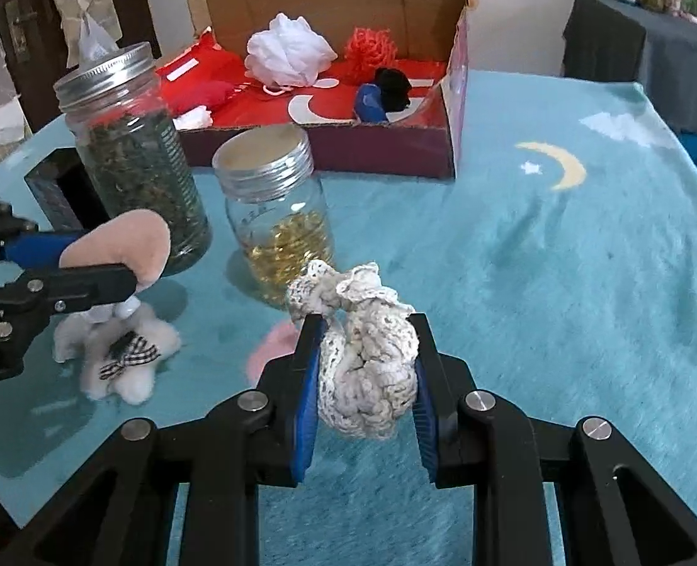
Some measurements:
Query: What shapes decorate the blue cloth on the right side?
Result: A crescent moon, star and cloud
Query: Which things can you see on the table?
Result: There are two jars with metal lids, a small plush toy, a black box, a pink item and an open cardboard box holding colourful objects, with grippers in front.
Query: The checked bow at (116, 355): how much farther than the spot at pixel (281, 523)? In m, please. Just the number.
Result: 0.045
Query: How far from the camera would you say the spot at pixel (396, 112) is? In m, please. Just the number.
Result: 0.312
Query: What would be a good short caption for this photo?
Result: Robot gripper holding a crocheted item
